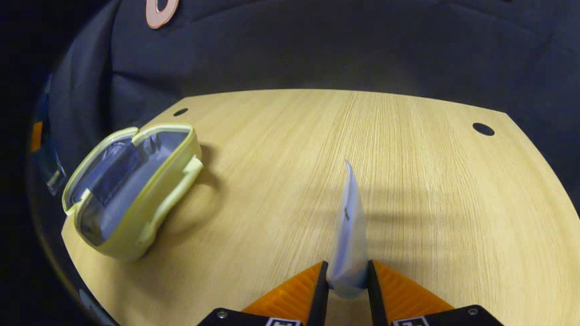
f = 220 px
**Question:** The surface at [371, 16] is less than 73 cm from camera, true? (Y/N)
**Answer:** Y.

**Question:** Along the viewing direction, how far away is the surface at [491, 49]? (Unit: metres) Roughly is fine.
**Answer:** Approximately 0.26 m.

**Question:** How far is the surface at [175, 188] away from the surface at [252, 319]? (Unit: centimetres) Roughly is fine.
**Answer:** Approximately 27 cm.

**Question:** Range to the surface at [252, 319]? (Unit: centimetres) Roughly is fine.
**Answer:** Approximately 7 cm.

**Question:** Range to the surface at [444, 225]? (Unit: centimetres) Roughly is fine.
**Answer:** Approximately 20 cm.

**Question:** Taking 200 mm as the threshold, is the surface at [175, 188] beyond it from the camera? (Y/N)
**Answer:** Y.

